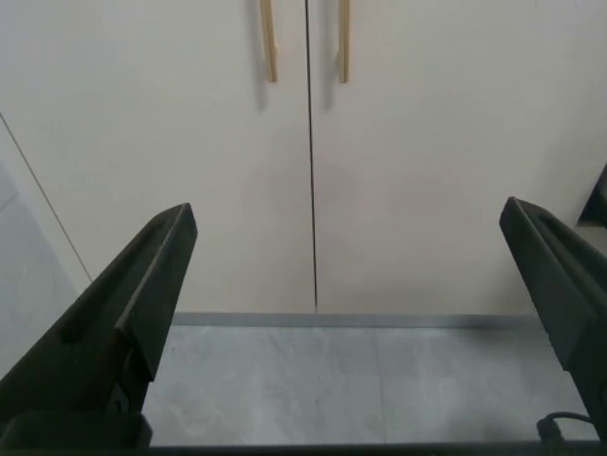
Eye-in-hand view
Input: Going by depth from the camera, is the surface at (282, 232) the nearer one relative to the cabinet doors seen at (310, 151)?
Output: No
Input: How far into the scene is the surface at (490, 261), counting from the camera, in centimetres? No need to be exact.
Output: About 61 centimetres
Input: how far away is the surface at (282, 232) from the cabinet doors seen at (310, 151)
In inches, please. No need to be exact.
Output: About 5 inches
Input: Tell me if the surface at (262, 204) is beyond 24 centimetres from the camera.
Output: Yes
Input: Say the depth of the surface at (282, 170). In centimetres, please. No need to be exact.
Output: About 52 centimetres
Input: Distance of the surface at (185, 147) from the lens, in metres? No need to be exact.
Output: About 0.51 metres
